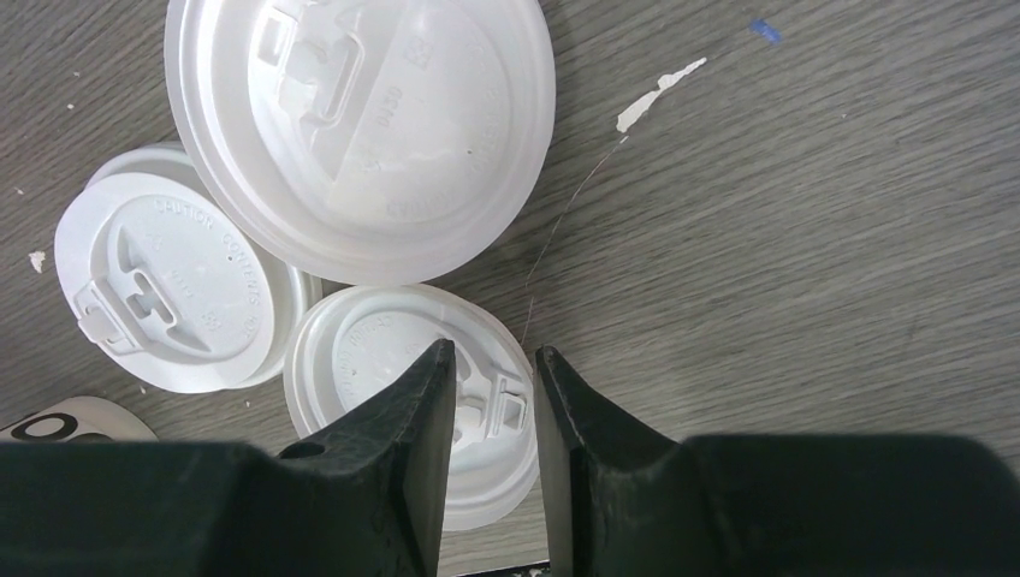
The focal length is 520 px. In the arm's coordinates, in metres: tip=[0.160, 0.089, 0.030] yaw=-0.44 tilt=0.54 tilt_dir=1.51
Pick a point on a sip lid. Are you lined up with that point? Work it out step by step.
Sip lid: at (189, 305)
Spot straight below the gripper: (500, 344)
Offset right in the picture ~ -0.106 m
Offset up in the picture ~ 0.004 m
Picture right, in the arm's axes = (cos(yaw), sin(yaw)) = (cos(-0.44), sin(-0.44)) = (0.905, -0.426)
Picture up, in the arm's axes = (-sin(yaw), cos(yaw)) = (0.426, 0.905)
Move = offset right * picture right + offset up * picture up = -0.106 * (0.905, -0.426) + 0.004 * (0.426, 0.905) = (-0.094, 0.049) m
New position = tip + move = (0.160, 0.089) + (-0.094, 0.049) = (0.066, 0.138) m
Distance to move = sqrt((-0.094)**2 + 0.049**2) = 0.106 m
Lined up (within 0.02 m)? 0.106 >= 0.02, so no
